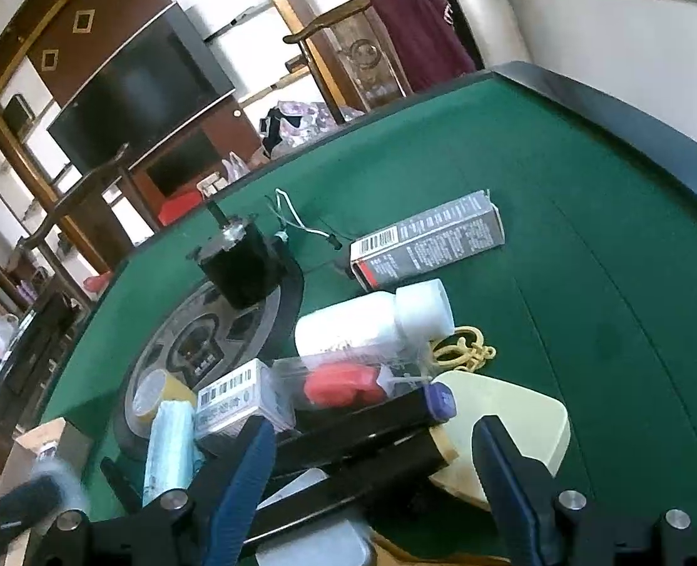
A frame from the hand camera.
- Could you estimate how far the spot at (x=540, y=59) is from the camera? [millimeters] Roughly is fine.
- It's roughly 1391 mm from the lens.
- Judging from the image, how far is the spot at (x=269, y=216) from the spot at (x=681, y=238)? [millimeters] Roughly is fine.
- About 393 mm.
- Tell me how far into the scene the spot at (x=269, y=216) sits, measured from the camera. [millimeters] Roughly is fine.
- Depth: 434 mm.
- Which is the more faraway one, the spot at (x=423, y=17) or the spot at (x=656, y=226)?
- I'd go with the spot at (x=423, y=17).
- What's the depth of the spot at (x=343, y=422) in this frame? [millimeters] Roughly is fine.
- Estimated at 133 mm.
- How much distance separates the camera from the spot at (x=198, y=425)? [millimeters] Roughly is fine.
- Its depth is about 172 mm.
